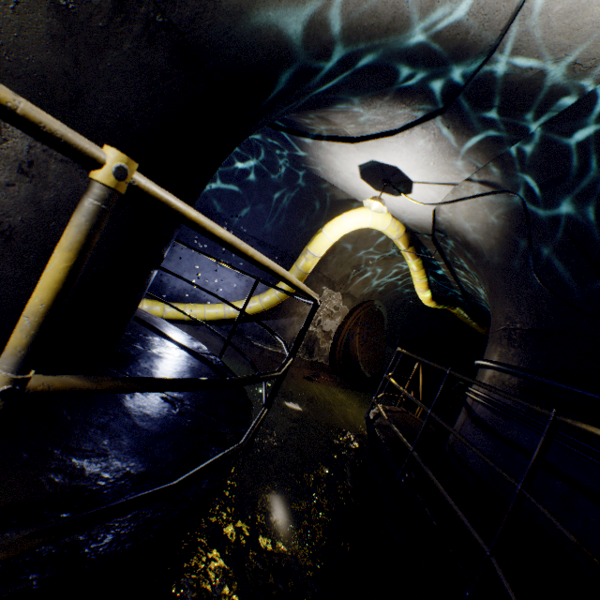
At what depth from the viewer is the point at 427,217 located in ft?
18.9

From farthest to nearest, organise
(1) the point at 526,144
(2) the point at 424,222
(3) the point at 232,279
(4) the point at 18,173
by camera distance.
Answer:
(3) the point at 232,279
(2) the point at 424,222
(1) the point at 526,144
(4) the point at 18,173

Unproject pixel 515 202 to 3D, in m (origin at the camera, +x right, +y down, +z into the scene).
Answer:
(2.84, -1.29, 3.96)

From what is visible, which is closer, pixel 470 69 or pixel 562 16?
pixel 562 16

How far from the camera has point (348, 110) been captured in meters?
3.69

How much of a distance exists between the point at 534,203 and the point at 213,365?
176 inches

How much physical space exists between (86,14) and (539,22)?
2.94 metres

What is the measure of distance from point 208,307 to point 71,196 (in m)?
5.77

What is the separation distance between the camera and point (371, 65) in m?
2.79

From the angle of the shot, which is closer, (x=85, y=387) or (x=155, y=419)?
(x=85, y=387)

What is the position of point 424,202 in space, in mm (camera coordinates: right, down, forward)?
(2188, -1726, 5285)

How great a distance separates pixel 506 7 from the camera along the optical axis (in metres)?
2.25

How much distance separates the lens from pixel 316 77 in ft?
8.87

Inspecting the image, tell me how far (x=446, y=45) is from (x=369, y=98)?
0.93m

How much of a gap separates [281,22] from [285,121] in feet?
10.4

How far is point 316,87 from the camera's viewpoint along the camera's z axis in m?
2.88

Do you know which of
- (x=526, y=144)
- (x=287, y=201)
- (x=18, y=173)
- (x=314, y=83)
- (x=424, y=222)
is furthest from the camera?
(x=287, y=201)

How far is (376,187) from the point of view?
560 centimetres

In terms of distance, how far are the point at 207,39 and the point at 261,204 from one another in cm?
571

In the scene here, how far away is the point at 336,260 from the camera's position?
841 cm

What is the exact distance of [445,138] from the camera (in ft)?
12.0

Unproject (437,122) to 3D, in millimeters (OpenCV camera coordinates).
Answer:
(1592, -2059, 3477)

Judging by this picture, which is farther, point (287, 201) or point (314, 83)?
point (287, 201)
